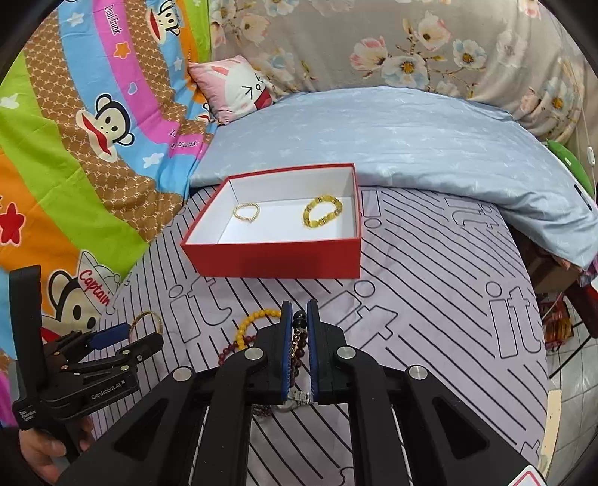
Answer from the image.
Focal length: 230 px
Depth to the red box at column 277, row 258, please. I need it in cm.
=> The depth is 26.2 centimetres.
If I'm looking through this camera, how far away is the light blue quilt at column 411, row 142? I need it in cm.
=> 45.1 centimetres, roughly.
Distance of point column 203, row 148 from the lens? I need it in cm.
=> That's 60.5 centimetres.
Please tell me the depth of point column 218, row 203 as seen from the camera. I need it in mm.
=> It's roughly 370 millimetres from the lens.
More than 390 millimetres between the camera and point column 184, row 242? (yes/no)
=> No.
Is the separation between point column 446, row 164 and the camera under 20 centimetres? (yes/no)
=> No.
